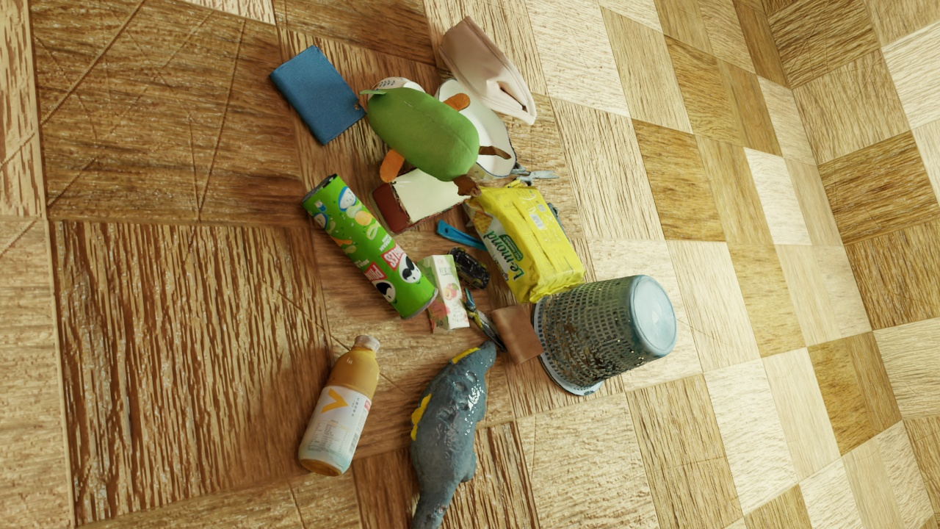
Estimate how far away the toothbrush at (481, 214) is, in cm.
126.0
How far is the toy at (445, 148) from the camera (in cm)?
105.9
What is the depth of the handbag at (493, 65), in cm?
129.6
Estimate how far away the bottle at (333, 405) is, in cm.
89.5
